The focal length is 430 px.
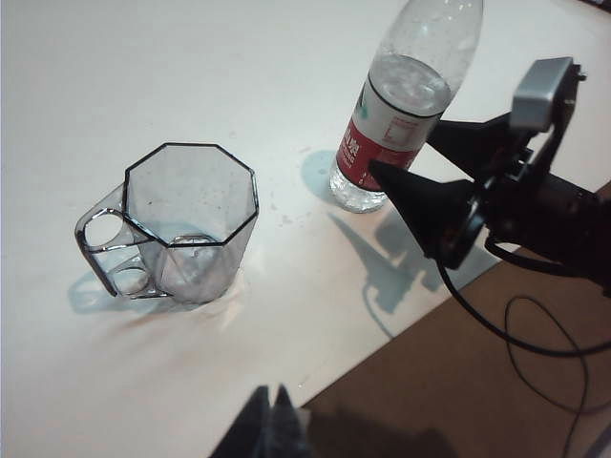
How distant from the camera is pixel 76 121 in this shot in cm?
39.3

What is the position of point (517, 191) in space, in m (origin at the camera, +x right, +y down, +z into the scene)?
(0.145, -0.028, 0.310)

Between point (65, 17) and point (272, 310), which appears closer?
point (272, 310)

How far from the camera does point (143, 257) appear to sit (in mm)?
273

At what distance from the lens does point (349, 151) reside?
0.36 metres

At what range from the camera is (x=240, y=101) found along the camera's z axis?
0.45 metres

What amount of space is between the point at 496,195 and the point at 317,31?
353mm

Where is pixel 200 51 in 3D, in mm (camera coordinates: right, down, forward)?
(-126, -198, 481)

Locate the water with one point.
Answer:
[408, 84]

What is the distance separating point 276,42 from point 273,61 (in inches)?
1.38

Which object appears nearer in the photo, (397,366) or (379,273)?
(397,366)

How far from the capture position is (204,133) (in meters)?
0.42

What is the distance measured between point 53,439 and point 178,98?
12.28 inches

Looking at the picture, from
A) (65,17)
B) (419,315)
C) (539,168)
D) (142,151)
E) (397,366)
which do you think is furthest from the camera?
(65,17)

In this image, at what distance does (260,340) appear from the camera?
325mm

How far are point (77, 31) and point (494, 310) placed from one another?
49.9 cm

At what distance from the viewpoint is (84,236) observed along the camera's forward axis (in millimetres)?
243

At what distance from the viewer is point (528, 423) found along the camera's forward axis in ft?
1.12
